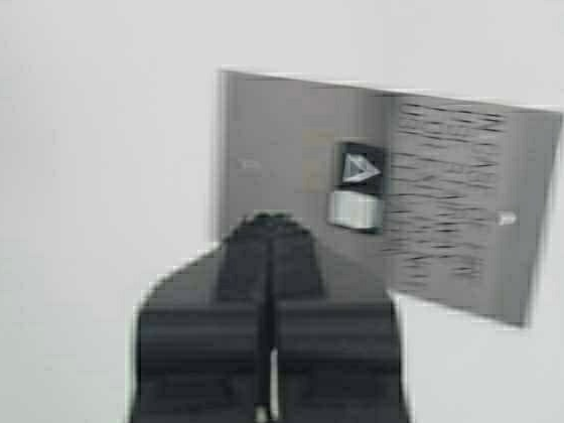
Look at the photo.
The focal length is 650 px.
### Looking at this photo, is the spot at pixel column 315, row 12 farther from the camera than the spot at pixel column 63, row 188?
No.

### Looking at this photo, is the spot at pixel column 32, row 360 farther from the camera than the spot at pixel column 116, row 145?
Yes.

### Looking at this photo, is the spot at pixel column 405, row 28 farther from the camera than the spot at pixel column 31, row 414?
No.

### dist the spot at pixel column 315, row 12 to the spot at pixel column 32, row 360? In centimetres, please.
37.1 cm.

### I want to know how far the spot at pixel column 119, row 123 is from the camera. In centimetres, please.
44.0 cm.

